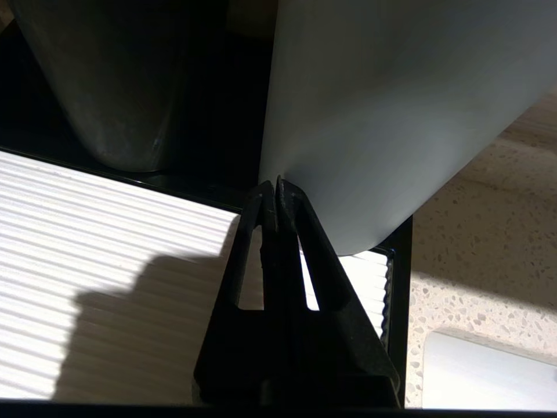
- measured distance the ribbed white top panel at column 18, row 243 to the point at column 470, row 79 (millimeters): 150
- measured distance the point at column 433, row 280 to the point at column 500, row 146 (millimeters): 91
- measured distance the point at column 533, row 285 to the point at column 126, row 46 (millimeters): 252
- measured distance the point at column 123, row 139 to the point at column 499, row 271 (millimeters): 223
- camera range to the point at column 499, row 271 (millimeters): 236
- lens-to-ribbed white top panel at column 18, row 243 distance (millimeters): 130
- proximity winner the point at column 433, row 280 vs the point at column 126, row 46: point at column 126, row 46
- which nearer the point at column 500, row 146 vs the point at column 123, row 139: point at column 123, row 139
